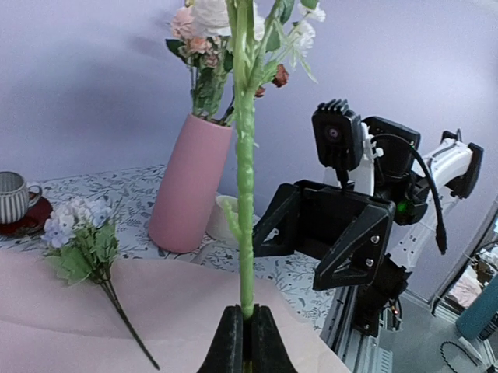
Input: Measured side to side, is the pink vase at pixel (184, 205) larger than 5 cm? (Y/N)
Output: Y.
